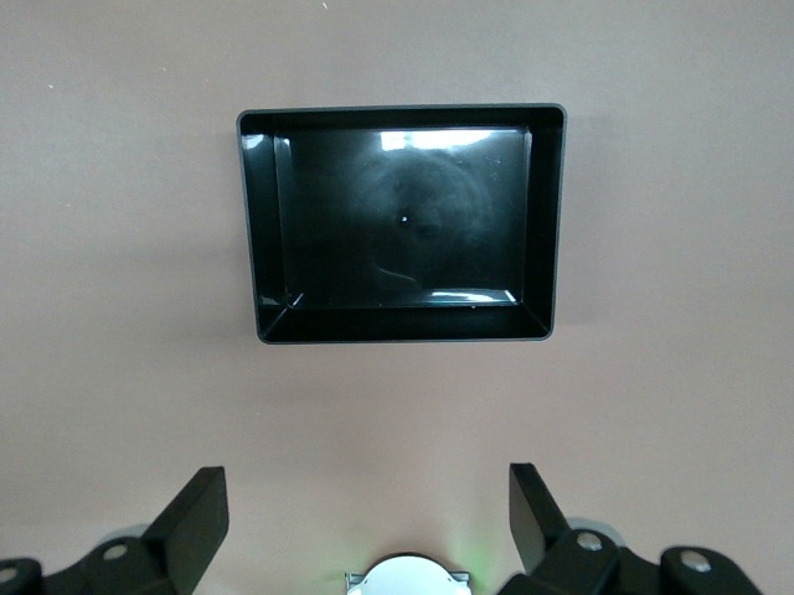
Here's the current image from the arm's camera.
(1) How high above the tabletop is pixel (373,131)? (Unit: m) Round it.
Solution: Around 0.00 m.
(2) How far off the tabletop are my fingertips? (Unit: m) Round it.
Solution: Around 0.45 m.
